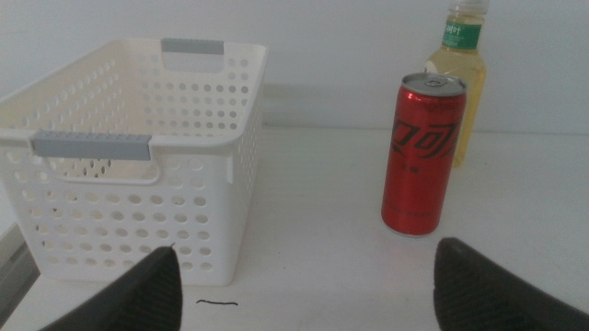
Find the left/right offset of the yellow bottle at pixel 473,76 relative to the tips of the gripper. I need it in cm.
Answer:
right 19.3
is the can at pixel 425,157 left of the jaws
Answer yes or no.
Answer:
No.
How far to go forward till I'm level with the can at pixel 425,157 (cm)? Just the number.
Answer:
22.8
